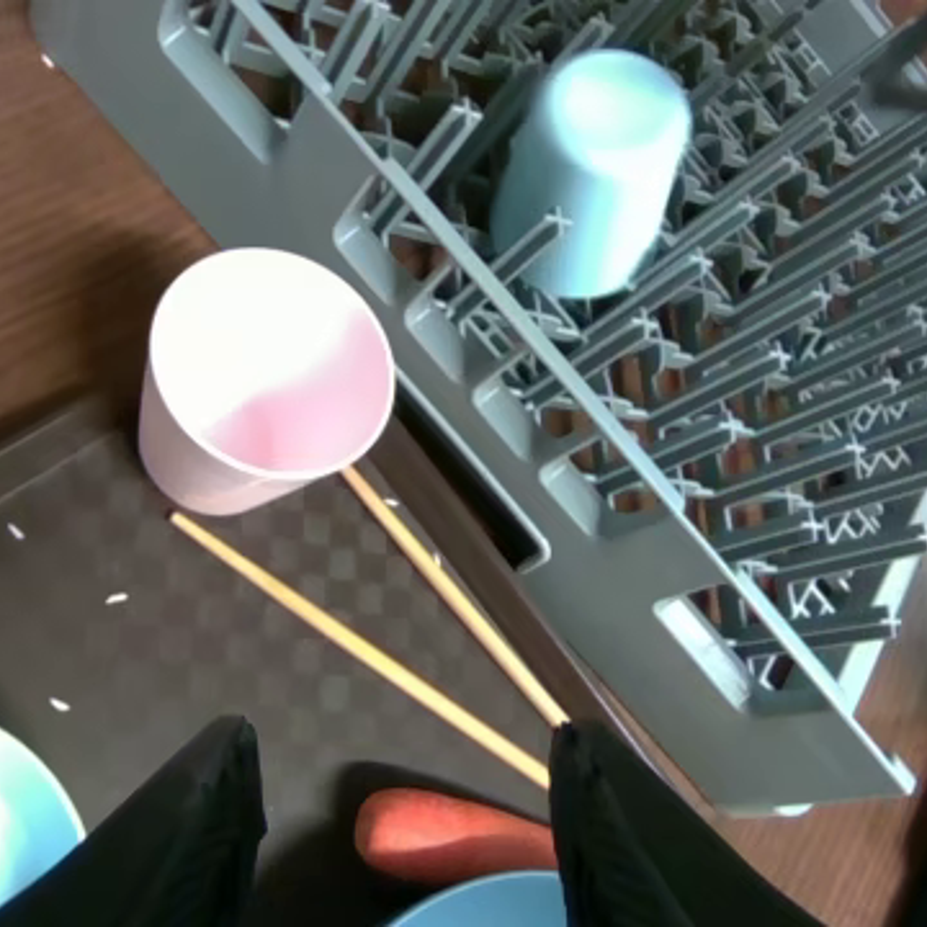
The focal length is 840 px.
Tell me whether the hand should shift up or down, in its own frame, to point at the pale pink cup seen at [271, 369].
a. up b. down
b.
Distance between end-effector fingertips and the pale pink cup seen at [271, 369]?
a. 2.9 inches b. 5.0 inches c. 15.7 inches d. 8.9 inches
d.
